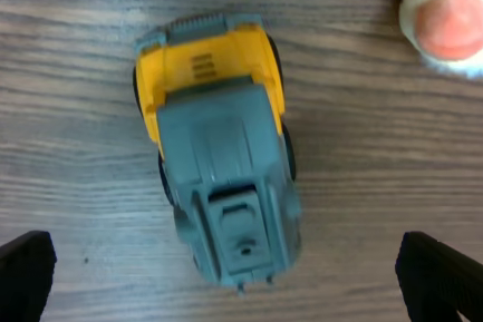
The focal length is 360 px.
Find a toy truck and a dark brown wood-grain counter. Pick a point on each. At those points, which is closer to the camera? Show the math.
Toy truck: at (218, 172), depth ≈ 12.3 cm
Dark brown wood-grain counter: at (35, 67), depth ≈ 17.4 cm
Comparison: 12.3 < 17.4
Closer: toy truck
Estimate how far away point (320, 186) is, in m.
0.208
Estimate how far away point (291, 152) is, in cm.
19.7
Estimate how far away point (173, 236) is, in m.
0.213
